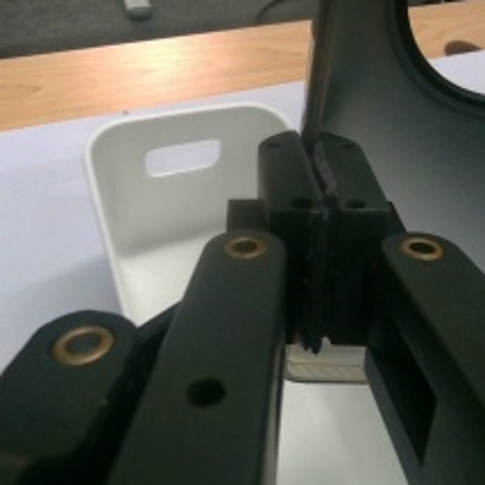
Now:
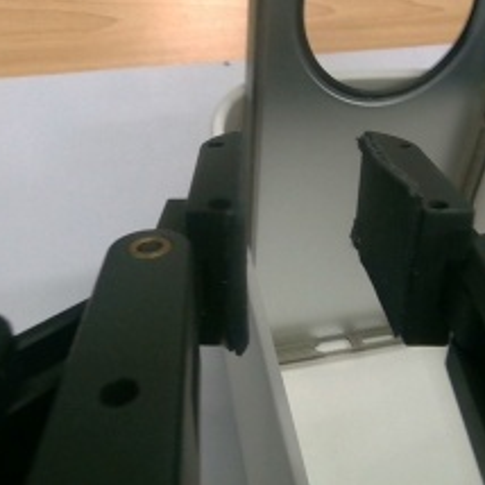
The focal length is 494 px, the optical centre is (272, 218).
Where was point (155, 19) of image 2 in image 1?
[71, 84]
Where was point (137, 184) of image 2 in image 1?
[61, 205]
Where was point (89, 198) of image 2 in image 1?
[25, 218]
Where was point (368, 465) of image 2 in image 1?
hidden
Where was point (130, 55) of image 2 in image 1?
[53, 113]
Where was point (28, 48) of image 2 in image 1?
out of view
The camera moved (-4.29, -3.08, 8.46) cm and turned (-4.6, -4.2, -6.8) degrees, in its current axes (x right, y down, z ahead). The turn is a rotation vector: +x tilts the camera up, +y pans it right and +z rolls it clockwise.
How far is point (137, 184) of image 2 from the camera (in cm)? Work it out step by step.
In image 1: (61, 205)
Lens distortion: small
Corrected for the turn = (61, 205) rotated by (4.6, 4.2, 6.8) degrees = (106, 144)
Shift in y = 144 - 184 = -40 px
Pixels from centre = 144 - 218 = -74 px
Depth = (focal length * move down - pixels from centre * move ahead) / shift = (494 * (-3.08) - (-74) * 8.46) / (-40) = (-1521.52 - (-626.04)) / (-40) = -895.48 / (-40) = 22.4 cm
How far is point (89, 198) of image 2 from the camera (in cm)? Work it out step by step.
In image 1: (25, 218)
Lens distortion: small
Corrected for the turn = (25, 218) rotated by (4.6, 4.2, 6.8) degrees = (71, 153)
Shift in y = 153 - 198 = -45 px
Pixels from centre = 153 - 218 = -65 px
Depth = (focal length * move down - pixels from centre * move ahead) / shift = (494 * (-3.08) - (-65) * 8.46) / (-45) = (-1521.52 - (-549.9)) / (-45) = -971.62 / (-45) = 21.6 cm
